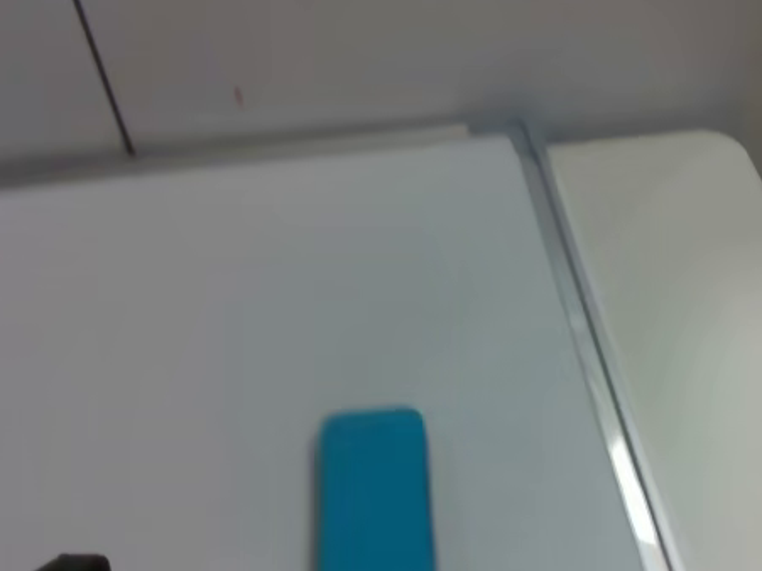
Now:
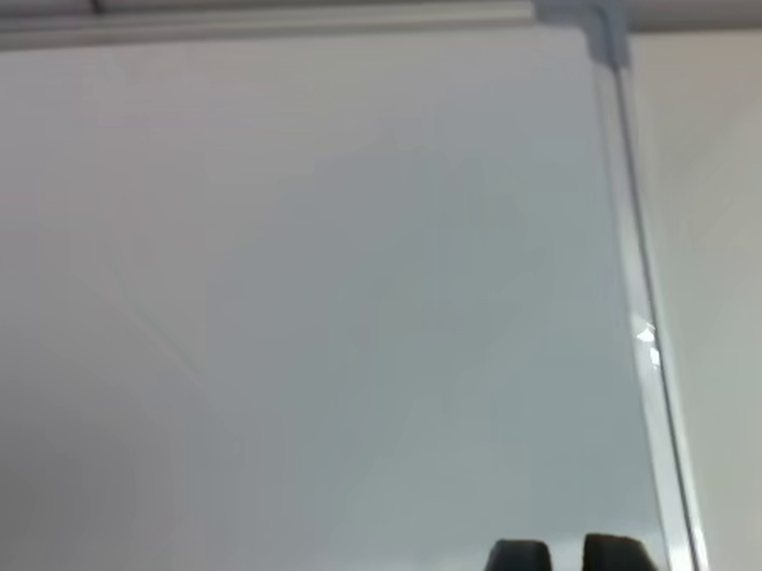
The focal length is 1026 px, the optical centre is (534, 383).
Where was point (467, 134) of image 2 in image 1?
[419, 210]
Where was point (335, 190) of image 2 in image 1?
[312, 250]
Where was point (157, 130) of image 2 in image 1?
[171, 223]
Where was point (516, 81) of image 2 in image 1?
[458, 177]
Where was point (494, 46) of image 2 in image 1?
[440, 158]
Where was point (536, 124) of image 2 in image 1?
[476, 201]
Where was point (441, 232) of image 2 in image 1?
[399, 270]
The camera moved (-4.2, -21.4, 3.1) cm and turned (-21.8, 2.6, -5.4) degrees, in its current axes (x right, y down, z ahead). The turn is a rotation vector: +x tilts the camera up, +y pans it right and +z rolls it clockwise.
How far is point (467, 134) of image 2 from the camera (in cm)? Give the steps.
Match in image 1: (419, 210)
Lens distortion: small
Without the rotation = (419, 210) rotated by (21.8, -2.6, 5.4) degrees = (389, -260)
Parallax in y = -260 - 134 = -394 px
Pixels from centre = -260 - 383 = -643 px
Depth = (focal length · move down - pixels from centre · move ahead) / parallax = (1026 · (-21.4) - (-643) · 3.1) / (-394) = (-21956.4 - (-1993.3)) / (-394) = -19963.1 / (-394) = 50.7 cm
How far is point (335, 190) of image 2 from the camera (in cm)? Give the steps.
Match in image 1: (312, 250)
Lens distortion: small
Without the rotation = (312, 250) rotated by (21.8, -2.6, 5.4) degrees = (263, -222)
Parallax in y = -222 - 190 = -412 px
Pixels from centre = -222 - 383 = -605 px
Depth = (focal length · move down - pixels from centre · move ahead) / parallax = (1026 · (-21.4) - (-605) · 3.1) / (-412) = (-21956.4 - (-1875.5)) / (-412) = -20080.9 / (-412) = 48.7 cm
